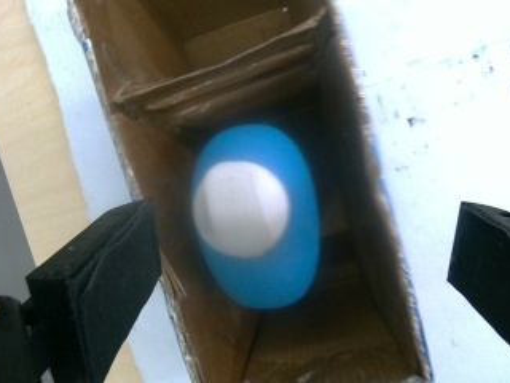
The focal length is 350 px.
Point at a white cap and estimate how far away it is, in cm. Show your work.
Pixel: (241, 209)
Endpoints: (193, 209), (289, 209)
Apparent size = 289 - 193 = 96 px
Physical size ≈ 3.2 cm
Distance = focal length × physical size / apparent size = 350 × 3.2 / 96 = 11.7 cm
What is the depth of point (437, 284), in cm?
29.9
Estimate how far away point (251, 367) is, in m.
0.202
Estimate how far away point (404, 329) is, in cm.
15.2
